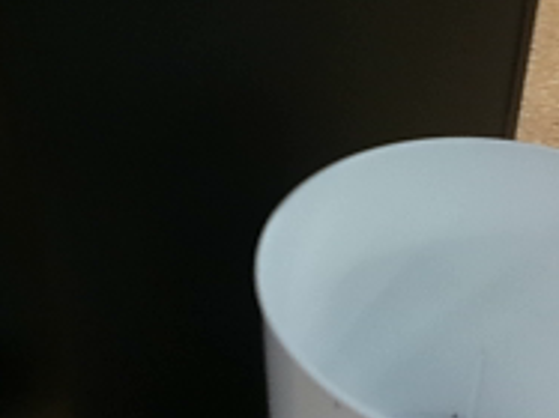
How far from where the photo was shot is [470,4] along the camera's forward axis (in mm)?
190

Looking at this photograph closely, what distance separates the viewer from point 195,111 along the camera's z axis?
0.508ft

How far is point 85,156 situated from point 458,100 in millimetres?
93

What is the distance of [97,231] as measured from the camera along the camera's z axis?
0.154 metres

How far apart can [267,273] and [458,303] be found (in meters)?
0.056

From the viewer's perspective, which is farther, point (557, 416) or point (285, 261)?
point (557, 416)

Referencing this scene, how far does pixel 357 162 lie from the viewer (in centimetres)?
16.2

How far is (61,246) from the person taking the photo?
0.153 meters

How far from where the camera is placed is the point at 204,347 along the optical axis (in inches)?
7.23

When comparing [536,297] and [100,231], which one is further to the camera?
[536,297]

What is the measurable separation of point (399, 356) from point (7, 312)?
0.081 m

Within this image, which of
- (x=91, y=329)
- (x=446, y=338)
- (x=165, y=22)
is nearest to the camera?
(x=165, y=22)

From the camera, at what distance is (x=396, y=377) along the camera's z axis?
7.71 inches

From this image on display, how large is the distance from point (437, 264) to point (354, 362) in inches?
1.10

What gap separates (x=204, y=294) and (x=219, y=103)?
0.040 metres

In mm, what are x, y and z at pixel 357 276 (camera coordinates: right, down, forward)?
(15, 13, 178)

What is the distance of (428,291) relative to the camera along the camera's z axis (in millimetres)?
185

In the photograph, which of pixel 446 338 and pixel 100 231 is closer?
pixel 100 231

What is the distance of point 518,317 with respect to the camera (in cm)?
18.4

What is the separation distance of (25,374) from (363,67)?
0.094m

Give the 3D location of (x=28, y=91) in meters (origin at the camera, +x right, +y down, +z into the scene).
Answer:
(-0.037, -0.017, 0.136)

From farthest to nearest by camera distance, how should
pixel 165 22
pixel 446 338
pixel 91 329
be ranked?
pixel 446 338
pixel 91 329
pixel 165 22

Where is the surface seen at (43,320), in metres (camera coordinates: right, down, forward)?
(-0.043, 0.020, 0.168)
